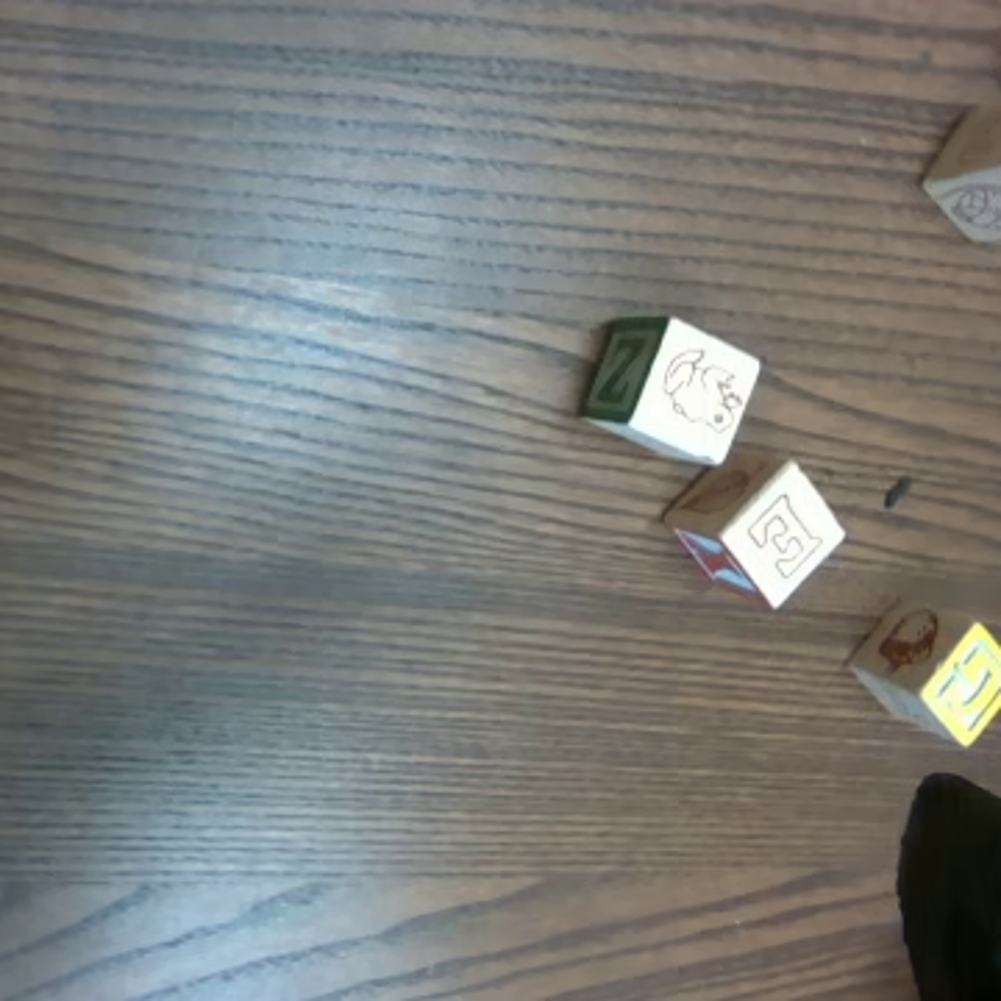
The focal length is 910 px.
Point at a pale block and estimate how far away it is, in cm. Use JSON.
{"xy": [932, 665], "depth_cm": 27.3}
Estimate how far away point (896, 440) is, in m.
0.291
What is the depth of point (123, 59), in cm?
21.0
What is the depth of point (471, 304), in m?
0.243
